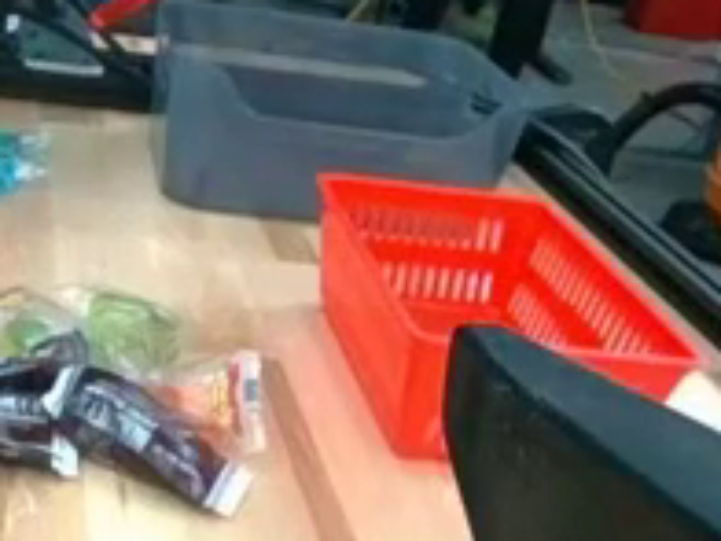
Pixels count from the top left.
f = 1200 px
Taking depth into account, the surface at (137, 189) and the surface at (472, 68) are 24.2 cm apart.
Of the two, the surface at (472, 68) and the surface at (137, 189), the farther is the surface at (472, 68).
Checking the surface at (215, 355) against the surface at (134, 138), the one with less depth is the surface at (215, 355).
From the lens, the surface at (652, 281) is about 66.6 cm away.
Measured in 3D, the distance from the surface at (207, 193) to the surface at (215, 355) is 15.6 cm.
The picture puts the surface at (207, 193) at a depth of 62.1 cm.
